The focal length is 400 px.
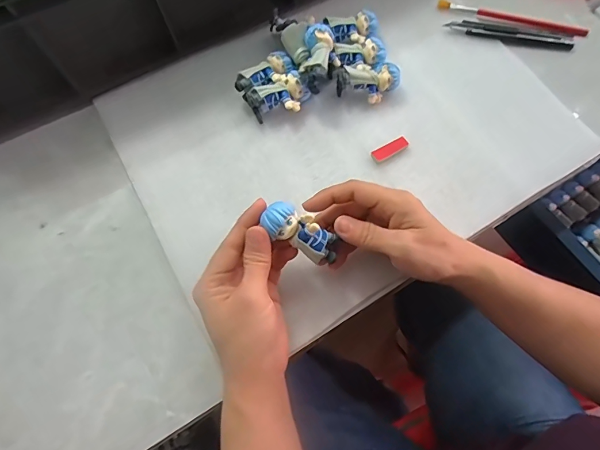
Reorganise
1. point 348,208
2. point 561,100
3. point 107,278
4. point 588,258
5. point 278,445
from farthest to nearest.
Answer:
point 588,258
point 561,100
point 107,278
point 348,208
point 278,445

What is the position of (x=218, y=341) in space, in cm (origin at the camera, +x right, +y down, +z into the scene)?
(-5.4, 7.9, 27.8)

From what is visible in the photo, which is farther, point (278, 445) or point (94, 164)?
point (94, 164)

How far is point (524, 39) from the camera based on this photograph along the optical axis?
426 mm

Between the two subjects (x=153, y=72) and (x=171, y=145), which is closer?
(x=171, y=145)

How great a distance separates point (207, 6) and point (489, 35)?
300 millimetres

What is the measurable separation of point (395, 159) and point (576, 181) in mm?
409

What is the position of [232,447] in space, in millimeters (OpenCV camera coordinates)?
(-44, 148, 273)

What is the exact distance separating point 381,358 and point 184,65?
0.646 m

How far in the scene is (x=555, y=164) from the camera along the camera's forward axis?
1.201 feet

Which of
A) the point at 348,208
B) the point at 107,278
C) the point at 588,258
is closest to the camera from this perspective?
the point at 348,208

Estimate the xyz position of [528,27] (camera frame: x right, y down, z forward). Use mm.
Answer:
(256, -221, 433)

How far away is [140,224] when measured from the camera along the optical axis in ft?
1.217

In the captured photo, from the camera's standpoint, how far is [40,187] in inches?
15.83

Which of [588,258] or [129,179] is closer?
[129,179]

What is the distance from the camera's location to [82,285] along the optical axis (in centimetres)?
35.9

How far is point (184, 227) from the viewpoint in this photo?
362mm

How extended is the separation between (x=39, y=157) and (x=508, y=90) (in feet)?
1.555

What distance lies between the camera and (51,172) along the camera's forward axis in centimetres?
40.6

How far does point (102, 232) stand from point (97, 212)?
0.81 inches

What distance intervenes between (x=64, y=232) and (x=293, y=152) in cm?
21.7

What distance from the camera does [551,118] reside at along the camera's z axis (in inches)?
15.48

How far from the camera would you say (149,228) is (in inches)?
14.45
